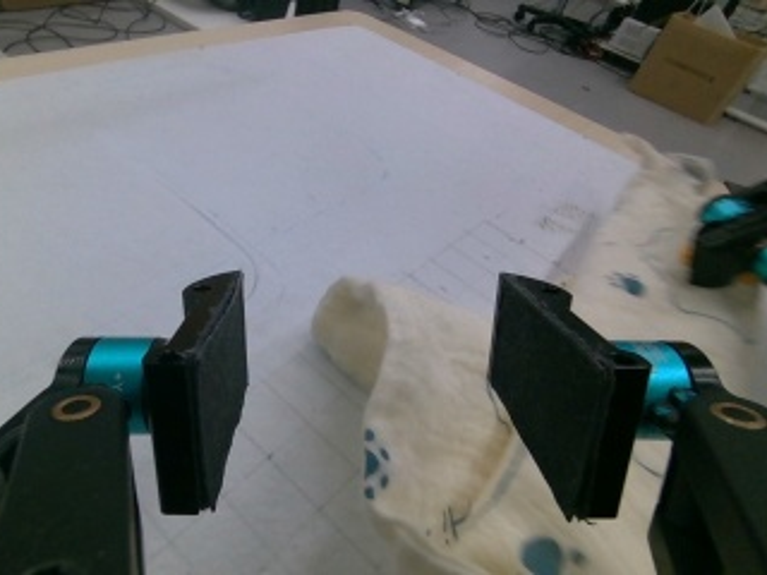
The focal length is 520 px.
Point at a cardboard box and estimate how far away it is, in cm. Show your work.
Pixel: (698, 68)
Endpoints: (652, 46), (741, 86)
Size in pixels = √((741 - 652)² + (86 - 46)²) = 98 px
Actual size ≈ 43.7 cm
Distance = focal length × actual size / size in pixels = 520 × 43.7 / 98 = 231.9 cm
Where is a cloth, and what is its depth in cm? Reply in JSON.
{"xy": [461, 506], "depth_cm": 14.1}
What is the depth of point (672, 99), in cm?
258.1
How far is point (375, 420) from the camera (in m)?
0.154
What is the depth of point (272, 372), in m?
0.200
